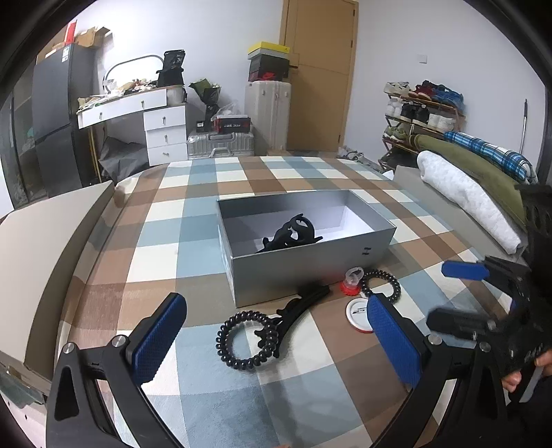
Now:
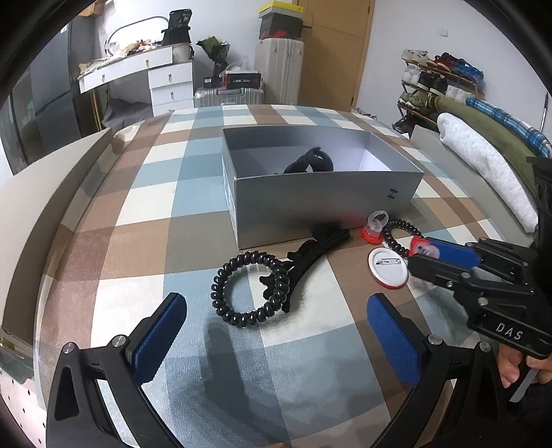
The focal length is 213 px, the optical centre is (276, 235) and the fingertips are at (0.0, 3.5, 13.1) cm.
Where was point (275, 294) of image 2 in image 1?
[267, 344]
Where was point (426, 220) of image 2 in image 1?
[403, 265]
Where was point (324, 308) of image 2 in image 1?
[308, 353]
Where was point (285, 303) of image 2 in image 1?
[275, 351]
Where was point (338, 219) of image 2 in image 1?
[319, 278]
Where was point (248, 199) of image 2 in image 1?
[242, 272]
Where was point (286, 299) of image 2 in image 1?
[276, 348]
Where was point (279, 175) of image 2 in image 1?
[267, 252]
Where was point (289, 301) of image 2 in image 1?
[279, 349]
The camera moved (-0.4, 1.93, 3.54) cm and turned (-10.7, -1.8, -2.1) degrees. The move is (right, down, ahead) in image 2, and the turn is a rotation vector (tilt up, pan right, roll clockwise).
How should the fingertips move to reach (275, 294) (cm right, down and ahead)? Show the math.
Same point in image 1: (267, 344)
Lens distortion: small
With the camera's turn undone = (267, 344) rotated by (10.7, 1.8, 2.1) degrees = (271, 297)
Shift in x = 271 − 275 = -4 px, too small to triangulate
Depth ≈ 12.2 cm
Right of the camera = (x − centre x) × depth ÷ focal length = (275 − 276) × 12.2 ÷ 213 = -0.1 cm
Down from the camera = (y − centre y) × depth ÷ focal length = (294 − 235) × 12.2 ÷ 213 = 3.4 cm
From the fingertips = (right, down, depth) − fingertips = (-0.1, 3.4, 12.2) − (0.0, 3.5, 13.1) = (-0.1, -0.1, -0.9) cm
Is that point where the fingertips would close? yes
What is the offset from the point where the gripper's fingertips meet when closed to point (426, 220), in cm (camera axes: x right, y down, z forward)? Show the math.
Same point in image 1: (403, 265)
Lens distortion: too large to triangulate
Depth ≈ 21.9 cm
Right of the camera ≈ 18.9 cm
Down from the camera ≈ -1.8 cm
From the fingertips = (right, down, depth) − fingertips = (18.9, -1.8, 21.9) − (0.0, 3.5, 13.1) = (18.9, -5.3, 8.8) cm
Is that point where the fingertips would close? no
